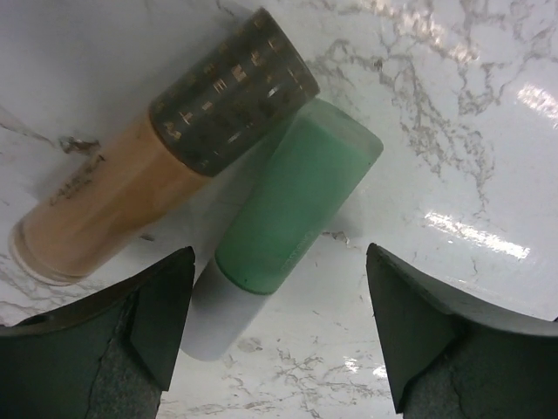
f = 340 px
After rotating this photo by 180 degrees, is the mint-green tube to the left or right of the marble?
right
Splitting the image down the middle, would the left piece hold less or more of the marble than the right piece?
less
